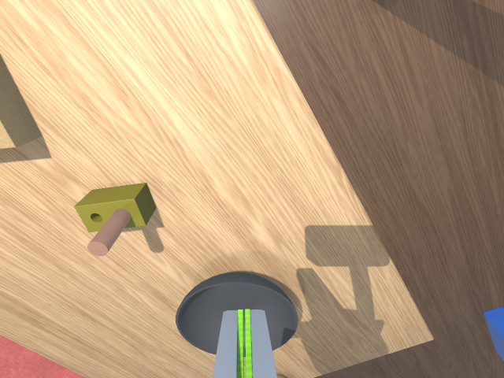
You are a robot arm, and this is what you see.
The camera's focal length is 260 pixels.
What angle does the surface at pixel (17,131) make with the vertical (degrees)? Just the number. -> 0
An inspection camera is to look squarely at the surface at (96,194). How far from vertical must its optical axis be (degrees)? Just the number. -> 90
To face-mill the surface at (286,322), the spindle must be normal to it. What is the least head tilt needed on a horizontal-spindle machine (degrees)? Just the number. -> 29
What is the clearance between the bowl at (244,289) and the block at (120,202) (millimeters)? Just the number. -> 100
